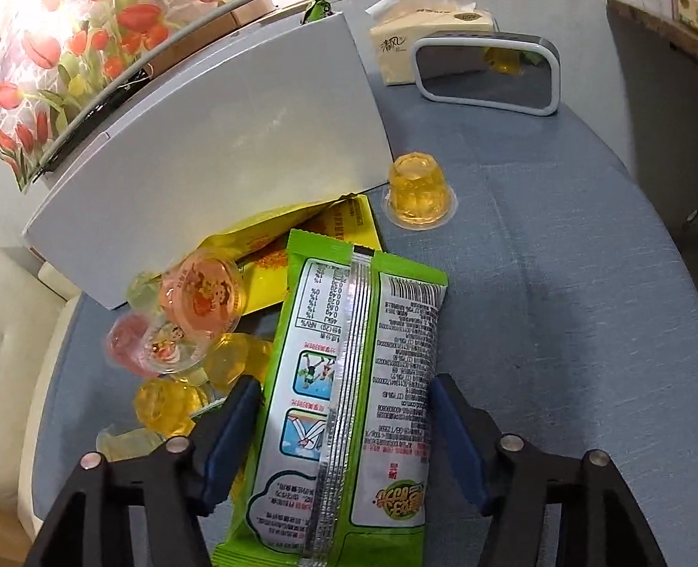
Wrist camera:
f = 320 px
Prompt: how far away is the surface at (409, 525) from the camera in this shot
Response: 8.7 cm

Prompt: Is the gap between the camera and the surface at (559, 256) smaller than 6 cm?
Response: no

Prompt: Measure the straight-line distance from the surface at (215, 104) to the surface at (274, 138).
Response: 4.1 cm

